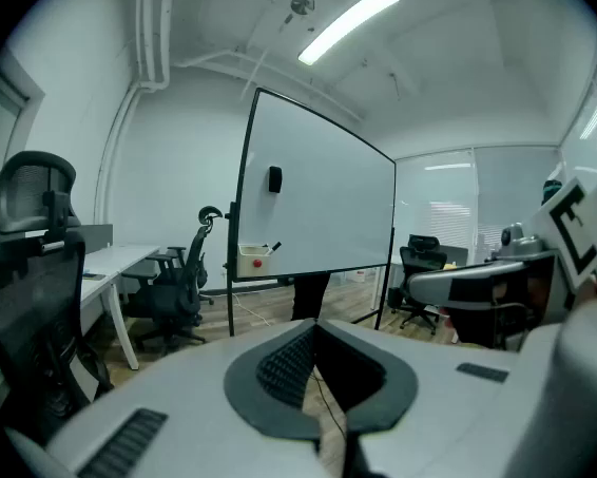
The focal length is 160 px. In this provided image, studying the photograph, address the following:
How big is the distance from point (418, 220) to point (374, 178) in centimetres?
163.7

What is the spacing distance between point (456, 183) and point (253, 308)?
3.33 metres

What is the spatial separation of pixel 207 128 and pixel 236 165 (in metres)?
0.68

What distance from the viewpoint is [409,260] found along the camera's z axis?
1512mm

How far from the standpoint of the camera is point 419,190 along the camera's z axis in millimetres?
2036

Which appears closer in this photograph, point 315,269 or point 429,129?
point 315,269

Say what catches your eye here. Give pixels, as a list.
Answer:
- dark marker [276,249]

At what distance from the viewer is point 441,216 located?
1.75 meters

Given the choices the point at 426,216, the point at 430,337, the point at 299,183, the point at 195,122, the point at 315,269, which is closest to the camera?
the point at 299,183

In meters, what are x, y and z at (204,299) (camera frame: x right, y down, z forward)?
(-1.316, 0.822, 1.980)

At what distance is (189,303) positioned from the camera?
3.469ft

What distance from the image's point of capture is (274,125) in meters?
0.65

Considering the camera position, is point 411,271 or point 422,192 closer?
point 411,271

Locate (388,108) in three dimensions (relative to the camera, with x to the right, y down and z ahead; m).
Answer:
(1.704, -2.594, 2.314)

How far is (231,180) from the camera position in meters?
2.09

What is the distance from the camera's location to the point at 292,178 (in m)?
0.72

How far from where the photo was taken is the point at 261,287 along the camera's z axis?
268.4 cm

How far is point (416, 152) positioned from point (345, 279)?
2.78m
